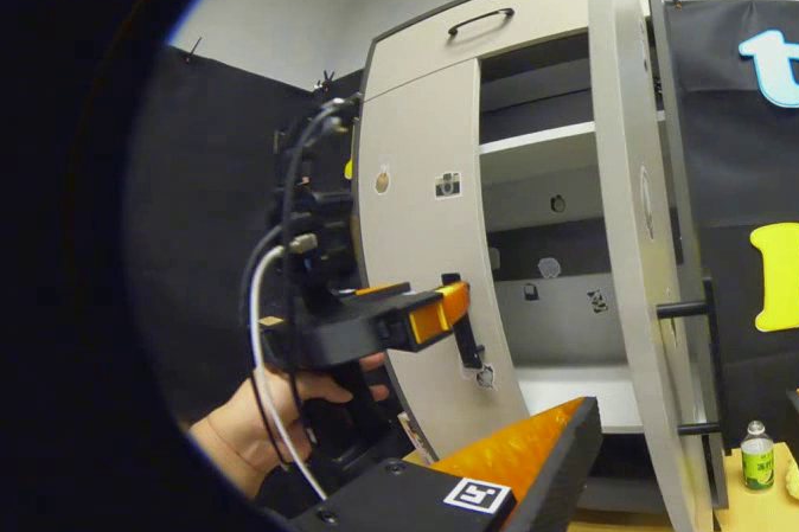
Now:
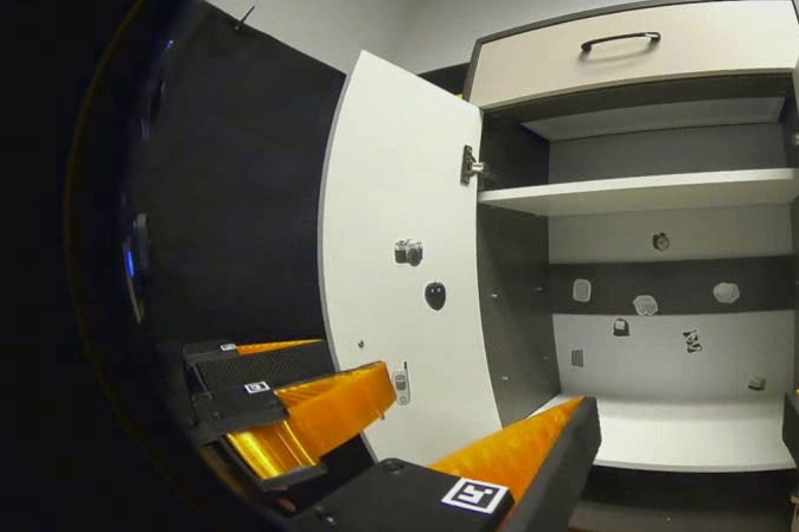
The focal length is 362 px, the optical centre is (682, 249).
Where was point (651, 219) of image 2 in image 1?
[547, 183]
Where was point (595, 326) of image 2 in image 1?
[508, 292]
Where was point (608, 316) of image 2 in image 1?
[518, 282]
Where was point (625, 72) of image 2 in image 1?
[481, 49]
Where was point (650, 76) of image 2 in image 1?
[501, 48]
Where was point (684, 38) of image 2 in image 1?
[535, 8]
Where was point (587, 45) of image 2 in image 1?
[453, 29]
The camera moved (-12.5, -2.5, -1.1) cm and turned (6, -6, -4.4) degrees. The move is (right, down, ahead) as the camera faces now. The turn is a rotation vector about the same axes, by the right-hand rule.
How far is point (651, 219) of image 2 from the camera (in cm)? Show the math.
In image 1: (547, 183)
Lens distortion: too large to triangulate
Depth by eye ≈ 67.1 cm
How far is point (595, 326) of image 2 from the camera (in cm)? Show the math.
In image 1: (508, 292)
Lens distortion: too large to triangulate
Depth by eye ≈ 69.3 cm
